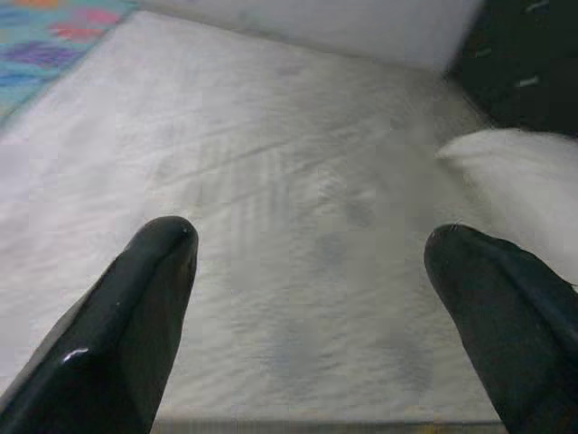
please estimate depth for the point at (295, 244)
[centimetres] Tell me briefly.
It's roughly 56.4 cm from the lens.

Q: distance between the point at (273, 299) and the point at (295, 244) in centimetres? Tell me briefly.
About 11.2 cm apart.

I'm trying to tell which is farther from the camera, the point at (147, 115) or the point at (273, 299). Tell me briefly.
The point at (147, 115), by depth.

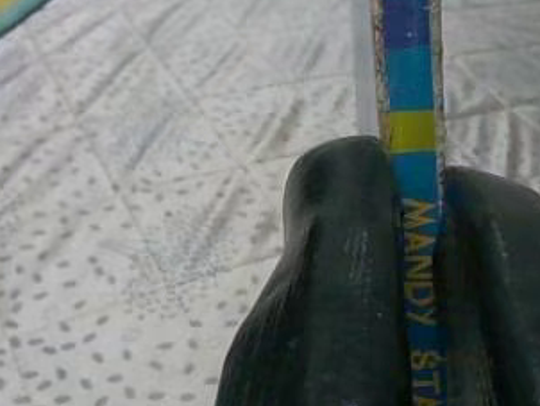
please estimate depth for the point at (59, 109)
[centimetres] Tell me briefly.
It's roughly 60.7 cm from the lens.

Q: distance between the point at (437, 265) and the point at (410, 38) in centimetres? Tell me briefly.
About 2.7 cm apart.

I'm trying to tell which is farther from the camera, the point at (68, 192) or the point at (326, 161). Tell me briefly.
The point at (68, 192), by depth.

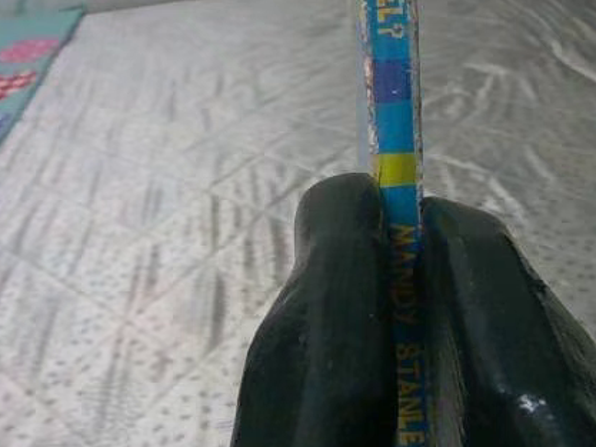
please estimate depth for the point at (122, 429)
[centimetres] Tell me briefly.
It's roughly 49.4 cm from the lens.

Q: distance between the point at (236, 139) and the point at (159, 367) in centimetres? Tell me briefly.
About 36.9 cm apart.

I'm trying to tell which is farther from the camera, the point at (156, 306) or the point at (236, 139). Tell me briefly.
The point at (236, 139), by depth.

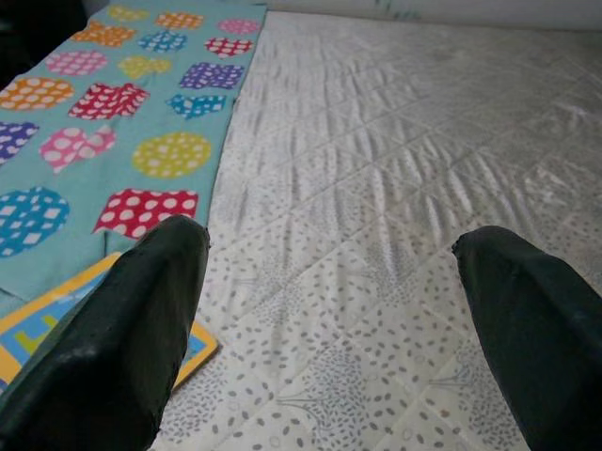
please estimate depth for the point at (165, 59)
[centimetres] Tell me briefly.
It's roughly 90.4 cm from the lens.

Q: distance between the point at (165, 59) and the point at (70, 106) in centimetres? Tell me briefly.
About 26.9 cm apart.

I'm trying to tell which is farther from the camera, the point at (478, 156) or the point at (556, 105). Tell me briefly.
The point at (556, 105), by depth.

